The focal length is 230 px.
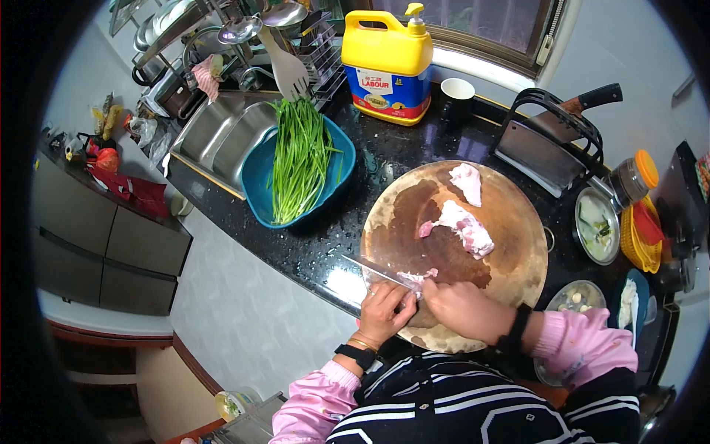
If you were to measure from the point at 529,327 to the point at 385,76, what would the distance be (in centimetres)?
50.2

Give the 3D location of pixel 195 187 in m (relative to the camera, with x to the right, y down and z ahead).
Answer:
(-0.630, -0.111, 0.595)

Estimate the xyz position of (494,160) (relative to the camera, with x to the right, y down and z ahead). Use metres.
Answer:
(0.287, -0.145, 0.497)

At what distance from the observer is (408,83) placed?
405mm

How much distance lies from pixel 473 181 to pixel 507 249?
15.5 cm

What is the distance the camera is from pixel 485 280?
38.2 cm

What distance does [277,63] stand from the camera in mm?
363

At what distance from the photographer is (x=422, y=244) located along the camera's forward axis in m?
0.41

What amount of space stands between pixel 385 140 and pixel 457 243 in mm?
305

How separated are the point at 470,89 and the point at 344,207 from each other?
401 mm

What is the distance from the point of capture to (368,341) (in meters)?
0.35

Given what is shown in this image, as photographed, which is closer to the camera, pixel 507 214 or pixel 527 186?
pixel 507 214

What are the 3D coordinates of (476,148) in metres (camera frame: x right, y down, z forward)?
(0.244, -0.176, 0.512)

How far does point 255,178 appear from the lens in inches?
19.10

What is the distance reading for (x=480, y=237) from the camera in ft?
1.17

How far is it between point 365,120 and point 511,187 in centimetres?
40.0

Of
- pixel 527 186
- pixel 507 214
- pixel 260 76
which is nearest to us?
pixel 507 214

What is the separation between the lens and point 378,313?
0.33 metres

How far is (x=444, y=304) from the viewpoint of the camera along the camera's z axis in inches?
11.06

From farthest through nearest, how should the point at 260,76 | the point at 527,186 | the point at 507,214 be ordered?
the point at 260,76
the point at 527,186
the point at 507,214

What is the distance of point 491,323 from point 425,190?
285 mm

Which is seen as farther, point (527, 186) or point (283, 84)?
point (527, 186)
